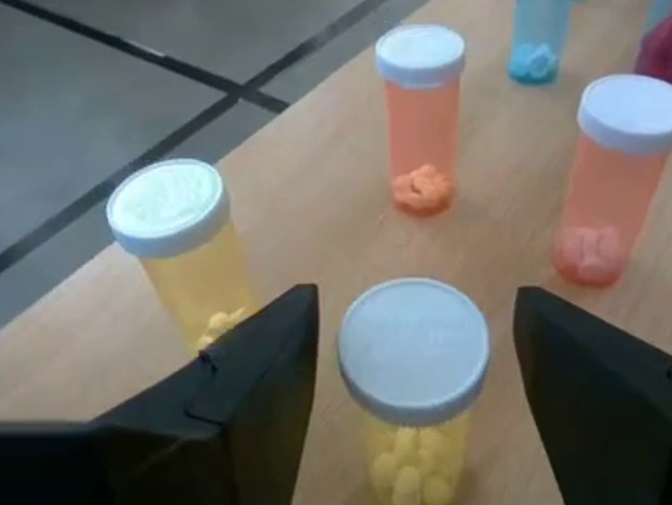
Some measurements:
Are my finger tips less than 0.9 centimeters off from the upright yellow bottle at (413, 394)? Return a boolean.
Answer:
false
